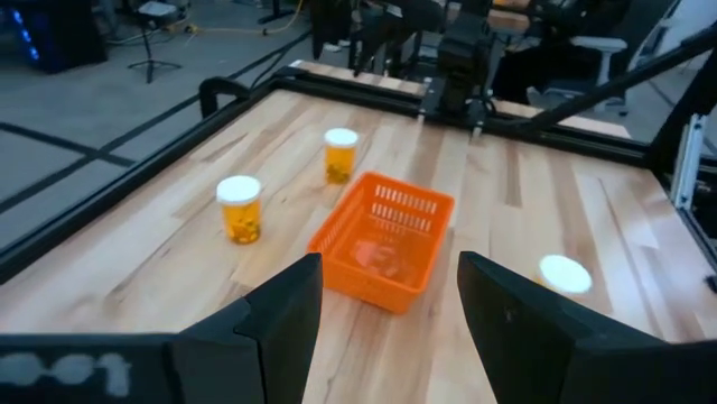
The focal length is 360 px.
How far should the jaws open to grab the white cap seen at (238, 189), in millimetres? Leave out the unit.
43
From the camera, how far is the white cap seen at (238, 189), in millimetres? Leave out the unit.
380
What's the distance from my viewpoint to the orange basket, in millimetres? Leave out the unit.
431
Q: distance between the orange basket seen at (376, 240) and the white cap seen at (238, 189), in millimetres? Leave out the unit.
167
